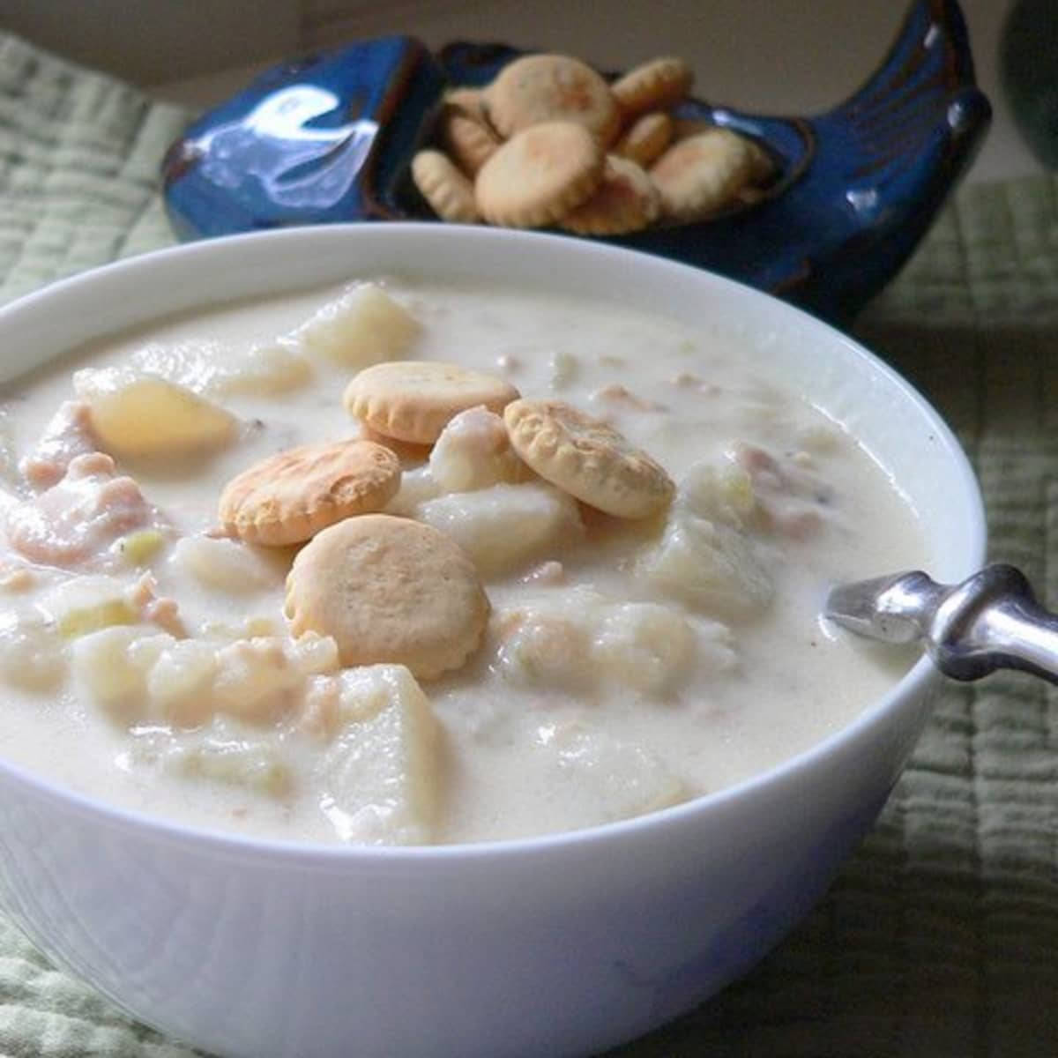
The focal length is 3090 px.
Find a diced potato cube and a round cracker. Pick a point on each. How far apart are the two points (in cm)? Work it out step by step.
Diced potato cube: pixel (382, 760), depth ~ 35.6 cm
Round cracker: pixel (388, 594), depth ~ 37.3 cm
Gap across the image ~ 1.9 cm
Depth gap = 37.3 - 35.6 = 1.7 cm
Total distance = sqrt(gap across the image**2 + depth gap**2) = sqrt(1.9**2 + 1.7**2) = 2.5 cm
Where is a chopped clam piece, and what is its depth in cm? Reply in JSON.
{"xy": [59, 444], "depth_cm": 41.4}
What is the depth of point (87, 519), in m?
0.395
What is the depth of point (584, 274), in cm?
46.5
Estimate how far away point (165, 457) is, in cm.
41.5
